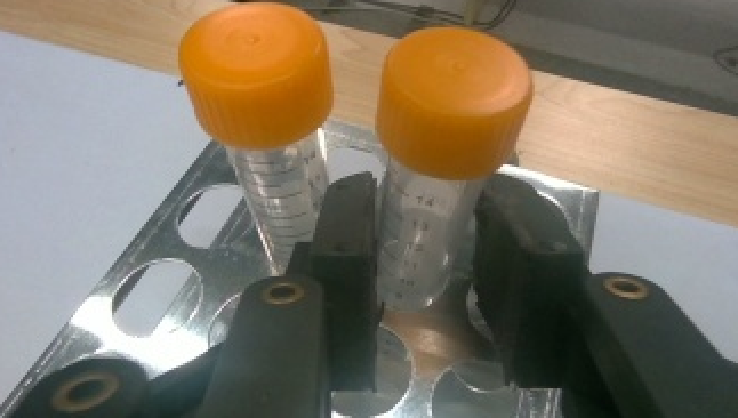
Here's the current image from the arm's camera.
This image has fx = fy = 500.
- camera distance: the orange-capped tube near (x=444, y=165) less than the point at (x=581, y=42)?
- Yes
- Let me know the depth of the metal rack near (x=167, y=279).
- 19.3 cm
- camera to the point at (x=10, y=284) longer than camera to the point at (x=448, y=17)?
- No
- I'd like to know how much farther the point at (x=416, y=382) is than the point at (x=188, y=53) from where the camera is.
- 2.7 cm
- please estimate depth for the point at (x=613, y=291)
- 7.0 cm
- How far does the camera sit from the point at (x=42, y=394)?
- 5.7 cm
